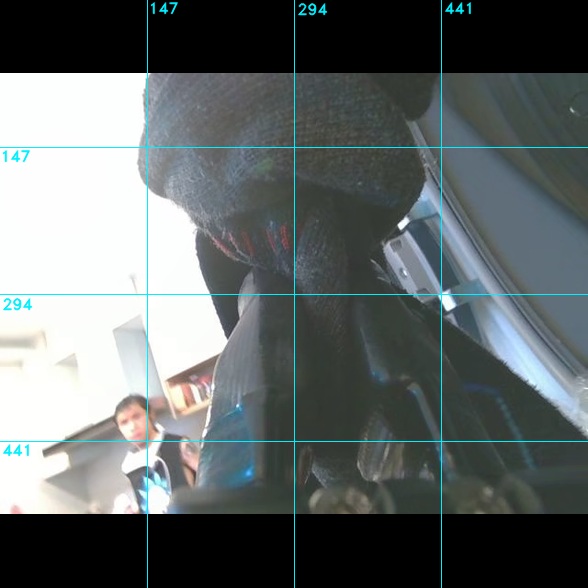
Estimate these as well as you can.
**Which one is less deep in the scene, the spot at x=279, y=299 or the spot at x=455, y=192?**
The spot at x=279, y=299

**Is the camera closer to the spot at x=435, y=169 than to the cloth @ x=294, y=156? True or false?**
False

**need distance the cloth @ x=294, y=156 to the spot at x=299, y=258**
Approx. 0.7 inches

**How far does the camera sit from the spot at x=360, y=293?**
Approx. 2.6 inches

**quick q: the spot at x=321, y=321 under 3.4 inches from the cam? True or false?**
True

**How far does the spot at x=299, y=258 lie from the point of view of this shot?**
Approx. 2.6 inches

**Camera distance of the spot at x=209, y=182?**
Approx. 2.5 inches

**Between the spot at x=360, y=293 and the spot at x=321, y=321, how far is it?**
Approx. 0.3 inches

